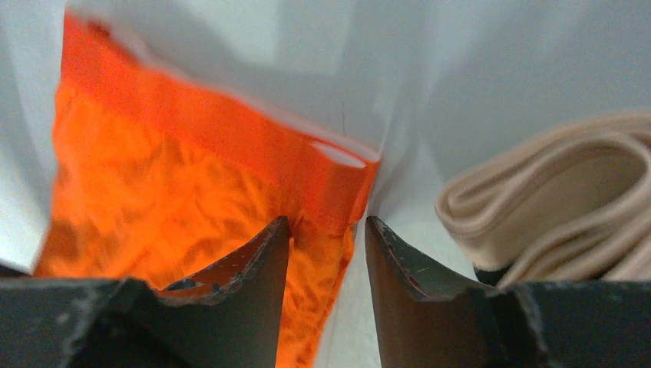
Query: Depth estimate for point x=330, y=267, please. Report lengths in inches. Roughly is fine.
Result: 6 in
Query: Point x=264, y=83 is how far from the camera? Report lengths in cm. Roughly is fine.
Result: 14 cm
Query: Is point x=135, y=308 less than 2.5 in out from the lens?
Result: yep
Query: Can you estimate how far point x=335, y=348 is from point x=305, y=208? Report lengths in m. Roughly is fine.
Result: 0.10 m
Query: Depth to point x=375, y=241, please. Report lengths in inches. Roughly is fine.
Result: 4 in
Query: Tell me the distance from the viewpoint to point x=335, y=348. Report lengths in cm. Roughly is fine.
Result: 19 cm
